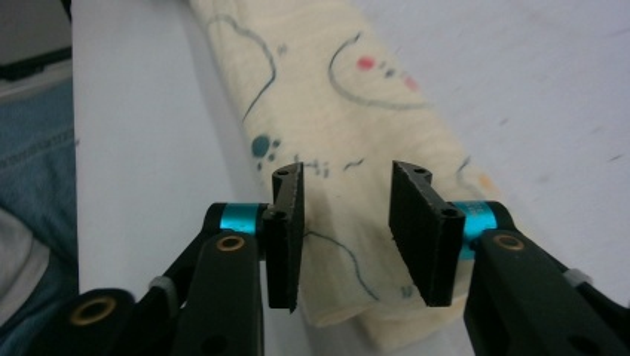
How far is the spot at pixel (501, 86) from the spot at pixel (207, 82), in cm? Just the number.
15.5
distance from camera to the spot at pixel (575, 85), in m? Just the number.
0.154
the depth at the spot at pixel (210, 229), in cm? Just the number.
7.5
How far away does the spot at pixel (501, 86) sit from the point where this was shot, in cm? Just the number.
15.8
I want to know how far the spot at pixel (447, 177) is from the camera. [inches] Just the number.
4.3
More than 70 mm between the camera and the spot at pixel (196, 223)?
yes
